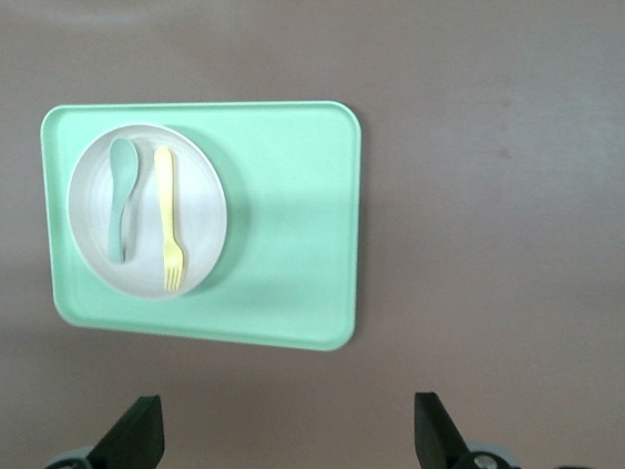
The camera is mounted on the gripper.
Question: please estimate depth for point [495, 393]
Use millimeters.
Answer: The camera sees point [495, 393] at a depth of 448 millimeters.

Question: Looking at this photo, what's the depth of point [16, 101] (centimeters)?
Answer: Relative to the camera, point [16, 101] sits at a depth of 52.3 centimeters.

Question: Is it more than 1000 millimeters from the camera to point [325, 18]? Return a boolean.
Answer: False

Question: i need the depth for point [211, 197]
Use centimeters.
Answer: Measured from the camera, point [211, 197] is 48.1 centimeters away.

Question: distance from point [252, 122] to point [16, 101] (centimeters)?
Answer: A string stretched from point [252, 122] to point [16, 101] would measure 30.4 centimeters.

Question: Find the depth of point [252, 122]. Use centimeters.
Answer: From the viewpoint of this photo, point [252, 122] is 46.3 centimeters away.

